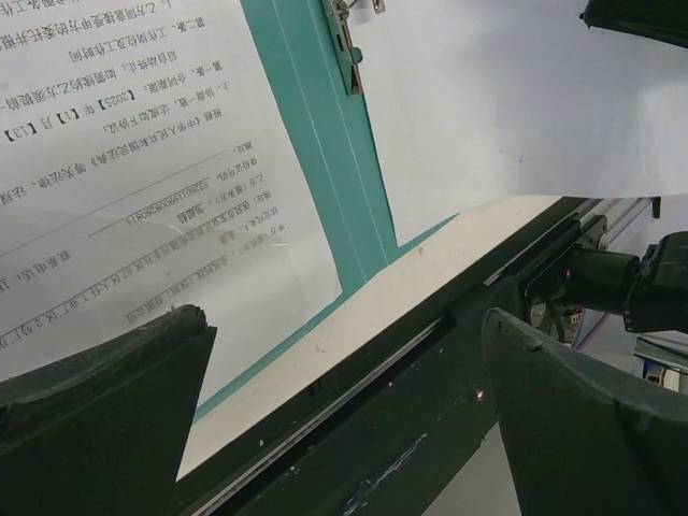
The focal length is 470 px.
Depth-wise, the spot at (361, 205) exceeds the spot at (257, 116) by five centimetres.
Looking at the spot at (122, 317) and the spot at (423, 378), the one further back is the spot at (423, 378).
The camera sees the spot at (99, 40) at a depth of seventeen centimetres.
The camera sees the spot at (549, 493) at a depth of nine centimetres.
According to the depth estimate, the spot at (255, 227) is twenty-three centimetres from the camera.
